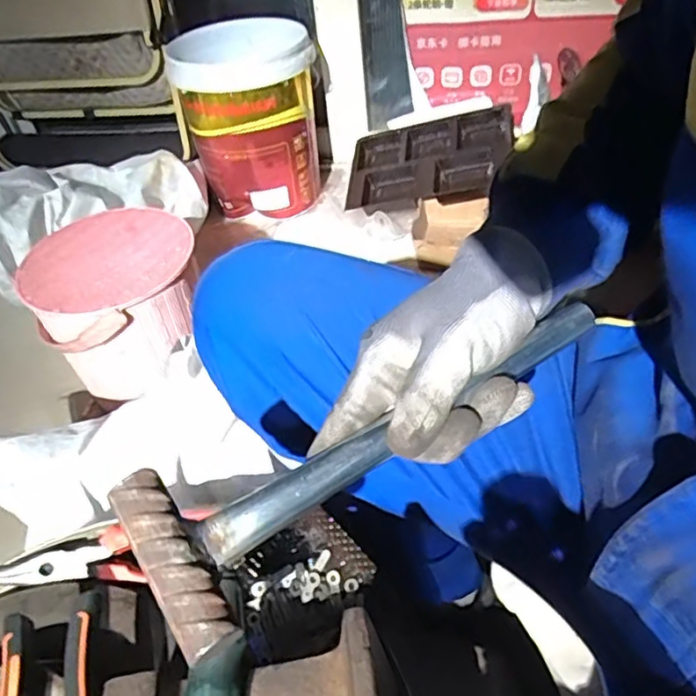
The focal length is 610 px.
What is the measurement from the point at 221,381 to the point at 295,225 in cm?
92.8

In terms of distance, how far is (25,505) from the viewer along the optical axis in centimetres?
68.2

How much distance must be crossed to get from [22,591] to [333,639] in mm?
224

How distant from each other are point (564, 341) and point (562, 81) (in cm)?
96.9

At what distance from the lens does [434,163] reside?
3.838 ft

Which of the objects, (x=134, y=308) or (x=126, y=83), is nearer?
(x=134, y=308)

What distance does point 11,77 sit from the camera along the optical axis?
130.6 centimetres

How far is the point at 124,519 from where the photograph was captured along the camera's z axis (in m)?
0.258

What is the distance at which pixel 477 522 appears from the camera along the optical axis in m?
0.424

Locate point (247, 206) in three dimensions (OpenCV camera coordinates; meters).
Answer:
(-0.215, -0.303, 1.306)

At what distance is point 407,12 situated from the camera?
108.4cm

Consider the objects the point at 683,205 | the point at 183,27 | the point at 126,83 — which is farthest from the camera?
the point at 126,83

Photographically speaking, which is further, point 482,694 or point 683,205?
point 482,694

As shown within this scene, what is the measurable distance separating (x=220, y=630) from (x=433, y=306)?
17.6 cm

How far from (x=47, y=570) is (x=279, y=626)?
0.579 ft

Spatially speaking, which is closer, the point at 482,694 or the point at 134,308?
the point at 482,694

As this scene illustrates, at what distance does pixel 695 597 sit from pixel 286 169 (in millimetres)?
1132

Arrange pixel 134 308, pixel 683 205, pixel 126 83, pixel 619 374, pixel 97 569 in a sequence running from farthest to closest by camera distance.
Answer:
pixel 126 83 → pixel 134 308 → pixel 97 569 → pixel 619 374 → pixel 683 205

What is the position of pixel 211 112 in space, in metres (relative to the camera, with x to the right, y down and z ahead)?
(-0.253, -0.436, 1.133)

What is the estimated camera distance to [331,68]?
1.236m

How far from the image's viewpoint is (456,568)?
0.606 metres

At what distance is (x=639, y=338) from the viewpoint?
0.378 meters

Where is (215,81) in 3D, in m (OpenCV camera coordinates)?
(-0.238, -0.479, 1.097)
